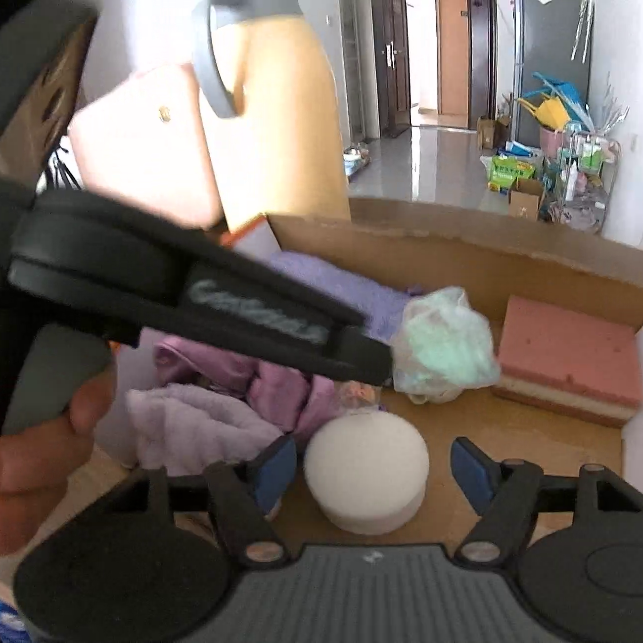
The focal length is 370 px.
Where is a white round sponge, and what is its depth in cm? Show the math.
Position in the image: (366, 465)
Opposite edges: (306, 480), (428, 468)
Apparent size = √((428 - 306)² + (480 - 468)²) = 123 px
True size ≈ 5.8 cm
Distance from the camera = focal length × true size / apparent size = 370 × 5.8 / 123 = 17.4 cm
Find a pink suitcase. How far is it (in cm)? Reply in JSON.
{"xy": [138, 144], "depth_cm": 34.7}
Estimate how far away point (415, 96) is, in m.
3.840
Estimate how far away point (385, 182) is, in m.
2.596
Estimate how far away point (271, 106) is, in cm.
25.6
